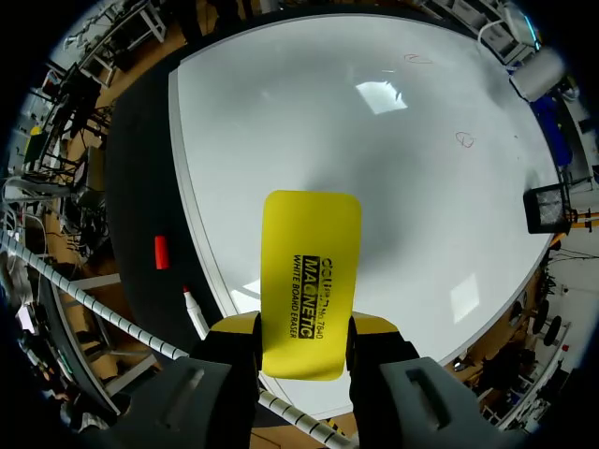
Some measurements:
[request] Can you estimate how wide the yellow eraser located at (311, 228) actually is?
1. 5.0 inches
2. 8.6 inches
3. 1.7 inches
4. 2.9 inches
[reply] 3
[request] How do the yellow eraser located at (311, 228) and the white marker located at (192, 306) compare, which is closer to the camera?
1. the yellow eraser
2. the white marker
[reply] 1
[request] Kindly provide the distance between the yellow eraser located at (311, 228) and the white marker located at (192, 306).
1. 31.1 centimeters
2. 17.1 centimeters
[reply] 2
